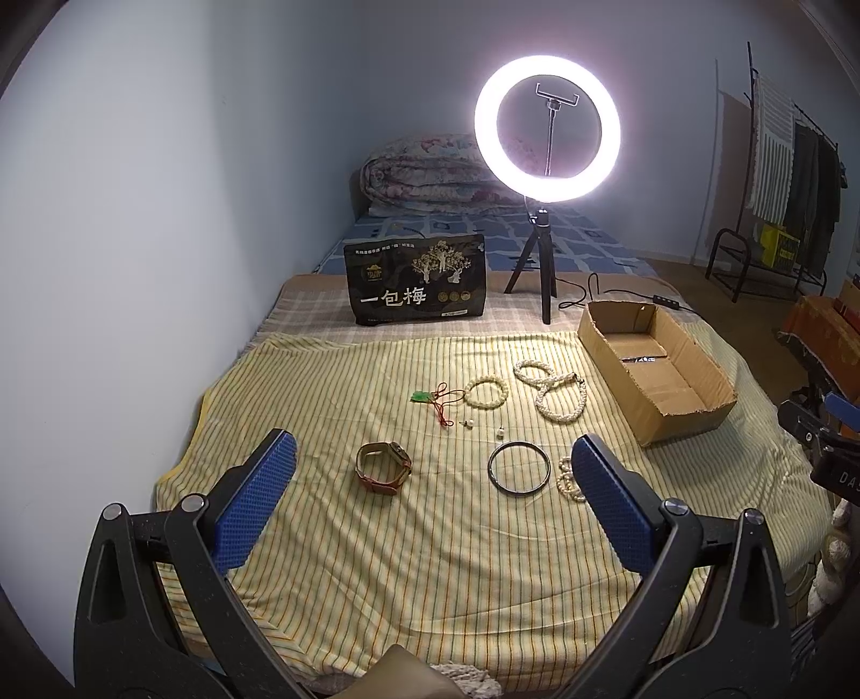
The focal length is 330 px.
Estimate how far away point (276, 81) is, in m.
0.505
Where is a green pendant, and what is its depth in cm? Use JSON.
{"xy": [421, 397], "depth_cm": 42.9}
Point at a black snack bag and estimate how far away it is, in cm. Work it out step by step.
Location: (417, 280)
Edges: (347, 285), (485, 272)
Size in pixels = √((485 − 347)² + (285 − 272)²) = 139 px
Physical size ≈ 23.5 cm
Depth = focal length × physical size ÷ size in pixels = 330 × 23.5 ÷ 139 = 55.8 cm
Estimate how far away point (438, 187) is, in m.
1.189
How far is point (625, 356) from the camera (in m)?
0.473
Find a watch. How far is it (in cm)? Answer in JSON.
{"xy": [383, 466], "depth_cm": 34.3}
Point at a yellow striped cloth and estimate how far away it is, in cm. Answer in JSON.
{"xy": [430, 565], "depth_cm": 25.2}
